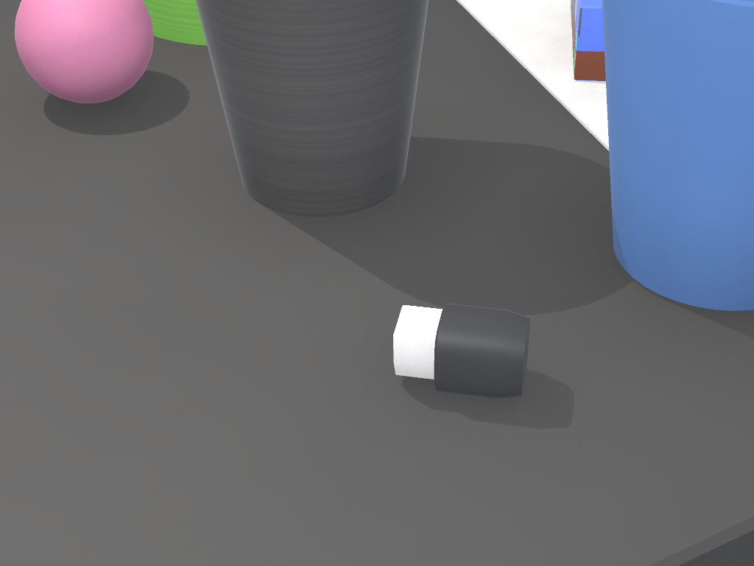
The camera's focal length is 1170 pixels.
Would you say the plug @ (463, 348) sits under 120 millimetres away from the camera? (Y/N)
Answer: N
distance from camera to the point at (260, 285)? A rough figure will do. Write numbers in words.
Answer: three hundred forty-seven millimetres
distance from camera to the point at (467, 367)? A rough figure will do. Write numbers in words.
Answer: two hundred ninety-seven millimetres
